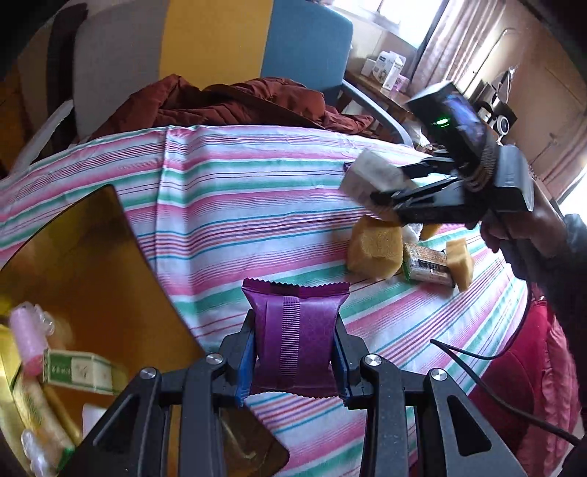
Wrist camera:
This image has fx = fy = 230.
Out of pixel (179, 196) and pixel (308, 78), the one further from the camera is pixel (308, 78).
The distance from the camera to pixel (295, 77) is 67.9 centimetres.
Pixel (182, 88) and pixel (154, 117) are 10.4 centimetres apart.
